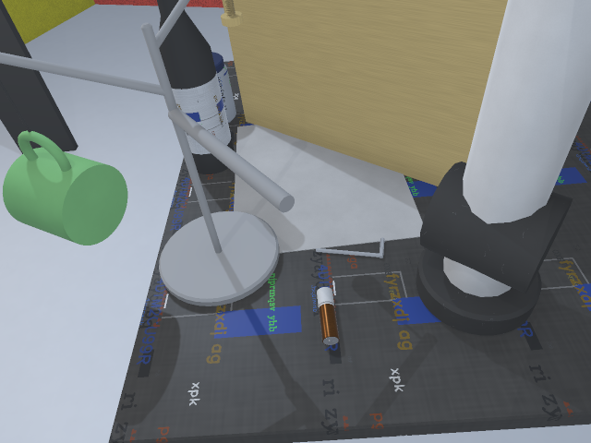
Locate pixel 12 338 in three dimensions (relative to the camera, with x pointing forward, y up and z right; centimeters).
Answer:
(131.4, -35.0, -84.8)

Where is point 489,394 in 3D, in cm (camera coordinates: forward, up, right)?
(42.0, -16.6, 18.6)

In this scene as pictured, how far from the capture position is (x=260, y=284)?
53.0 cm

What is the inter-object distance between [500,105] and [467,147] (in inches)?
9.69

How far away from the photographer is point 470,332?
461 mm

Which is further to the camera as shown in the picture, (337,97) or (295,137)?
(295,137)

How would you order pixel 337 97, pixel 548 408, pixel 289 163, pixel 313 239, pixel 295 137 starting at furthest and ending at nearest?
pixel 295 137 → pixel 289 163 → pixel 337 97 → pixel 313 239 → pixel 548 408

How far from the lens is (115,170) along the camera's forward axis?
475 millimetres

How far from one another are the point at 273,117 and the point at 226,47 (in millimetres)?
2192

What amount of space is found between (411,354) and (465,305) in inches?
3.01

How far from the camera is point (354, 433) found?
1.370 ft

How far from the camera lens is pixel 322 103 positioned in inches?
26.55

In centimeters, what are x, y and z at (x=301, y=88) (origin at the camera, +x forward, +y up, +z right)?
(68.1, 20.7, 0.9)

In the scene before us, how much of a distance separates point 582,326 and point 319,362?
0.914 feet

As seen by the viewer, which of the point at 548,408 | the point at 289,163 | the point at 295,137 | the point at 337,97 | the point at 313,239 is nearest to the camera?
the point at 548,408

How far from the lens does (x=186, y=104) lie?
0.622 meters

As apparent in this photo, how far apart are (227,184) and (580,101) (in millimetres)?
487

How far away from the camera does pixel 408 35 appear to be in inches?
20.68

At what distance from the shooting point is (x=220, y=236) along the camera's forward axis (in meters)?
0.584

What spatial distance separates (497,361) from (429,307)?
0.083 metres

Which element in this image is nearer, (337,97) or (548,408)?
(548,408)

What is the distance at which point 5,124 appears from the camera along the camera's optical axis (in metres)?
1.920

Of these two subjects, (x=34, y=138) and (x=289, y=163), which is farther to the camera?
(x=289, y=163)
